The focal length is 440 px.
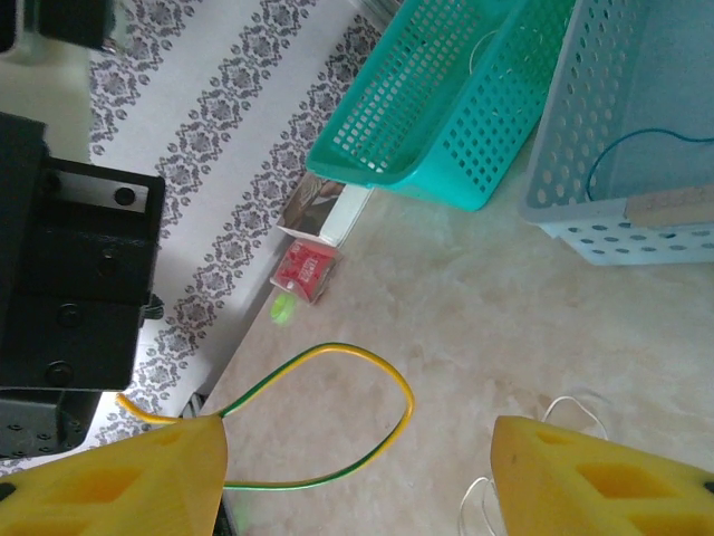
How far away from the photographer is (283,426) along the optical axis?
0.498 meters

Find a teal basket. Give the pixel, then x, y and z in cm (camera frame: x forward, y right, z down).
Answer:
[446,124], at (33.3, 6.8, -11.3)

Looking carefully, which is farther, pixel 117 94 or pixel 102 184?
pixel 117 94

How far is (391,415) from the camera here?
38.1 cm

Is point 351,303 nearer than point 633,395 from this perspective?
No

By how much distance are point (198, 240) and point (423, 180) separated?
462mm

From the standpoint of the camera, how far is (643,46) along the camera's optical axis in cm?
35.8

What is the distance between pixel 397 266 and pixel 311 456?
214 mm

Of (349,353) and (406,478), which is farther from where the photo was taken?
(349,353)

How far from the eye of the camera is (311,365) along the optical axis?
515 mm

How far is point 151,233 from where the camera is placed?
0.444 ft

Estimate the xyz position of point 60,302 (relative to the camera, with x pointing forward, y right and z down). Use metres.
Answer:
(0.115, -0.079, 0.008)

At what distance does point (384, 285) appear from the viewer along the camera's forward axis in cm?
48.3

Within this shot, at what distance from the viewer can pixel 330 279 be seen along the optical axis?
1.899 feet

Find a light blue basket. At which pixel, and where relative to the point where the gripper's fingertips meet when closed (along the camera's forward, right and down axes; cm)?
(580,213), offset (13.8, 11.8, -6.7)

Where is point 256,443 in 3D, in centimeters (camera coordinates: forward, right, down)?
(52.2, -12.1, 20.4)

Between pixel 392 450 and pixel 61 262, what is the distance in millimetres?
305

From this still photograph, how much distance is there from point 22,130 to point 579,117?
1.055 feet

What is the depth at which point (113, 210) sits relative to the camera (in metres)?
0.133
